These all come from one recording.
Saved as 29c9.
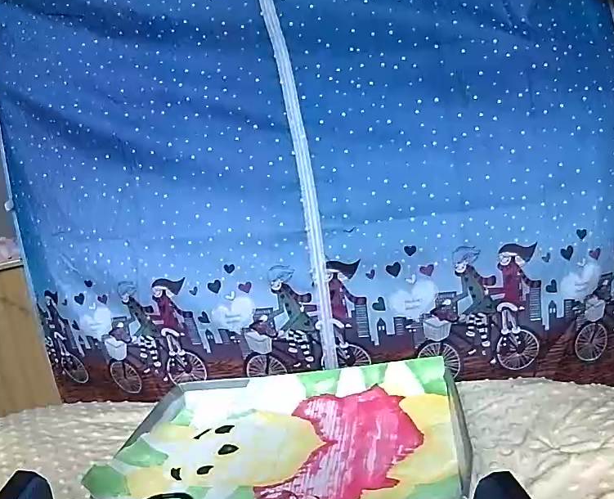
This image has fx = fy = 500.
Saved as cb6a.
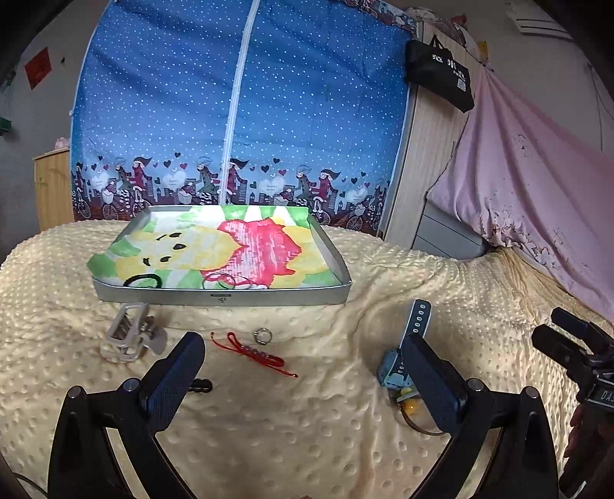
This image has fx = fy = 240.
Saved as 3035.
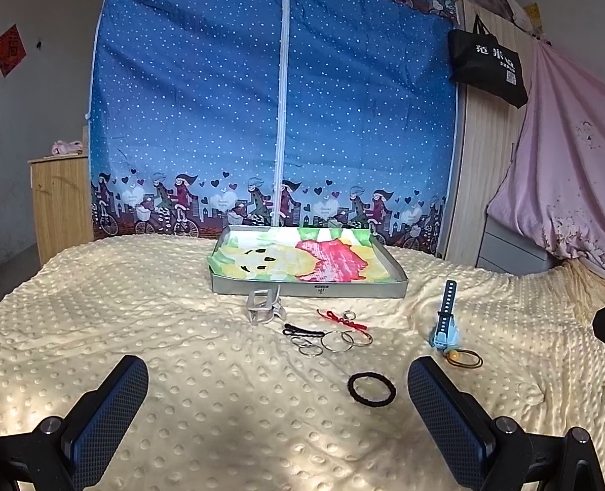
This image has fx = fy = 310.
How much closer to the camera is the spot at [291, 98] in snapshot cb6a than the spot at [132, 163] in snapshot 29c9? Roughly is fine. 0.37 metres
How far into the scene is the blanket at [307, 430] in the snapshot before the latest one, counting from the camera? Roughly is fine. approx. 0.16 metres
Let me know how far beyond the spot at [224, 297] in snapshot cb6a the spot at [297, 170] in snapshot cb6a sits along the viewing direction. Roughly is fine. approx. 0.60 metres
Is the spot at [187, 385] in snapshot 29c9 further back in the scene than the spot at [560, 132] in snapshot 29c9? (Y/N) N
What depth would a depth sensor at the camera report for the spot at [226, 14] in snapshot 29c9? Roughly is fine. approx. 1.01 metres
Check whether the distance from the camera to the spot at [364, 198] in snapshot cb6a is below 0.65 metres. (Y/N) N
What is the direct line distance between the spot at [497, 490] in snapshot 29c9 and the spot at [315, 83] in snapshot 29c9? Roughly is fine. approx. 1.00 metres
